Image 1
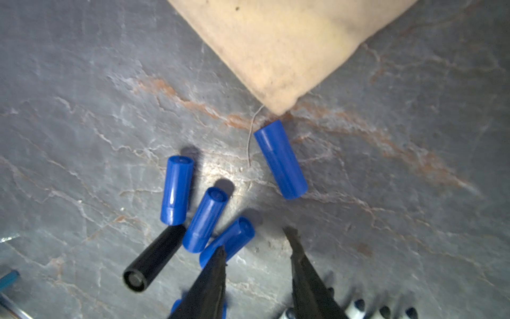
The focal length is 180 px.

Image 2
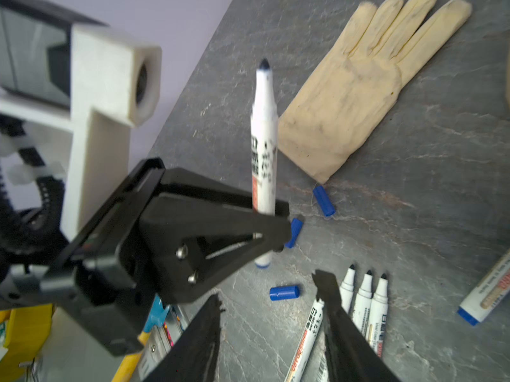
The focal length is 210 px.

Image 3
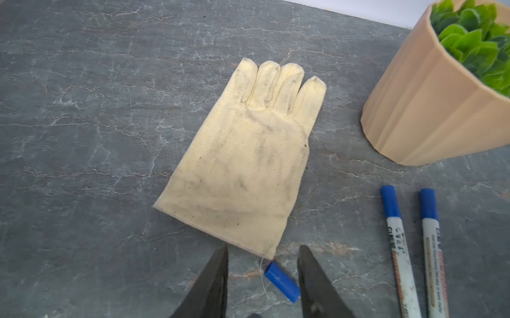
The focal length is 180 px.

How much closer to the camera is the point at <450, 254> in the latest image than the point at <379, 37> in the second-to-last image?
5.8cm

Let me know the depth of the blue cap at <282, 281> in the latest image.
16.4cm

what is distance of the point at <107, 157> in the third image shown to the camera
20.7cm

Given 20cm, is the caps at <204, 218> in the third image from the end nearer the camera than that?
yes

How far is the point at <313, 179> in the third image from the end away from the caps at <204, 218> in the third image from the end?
6.0cm

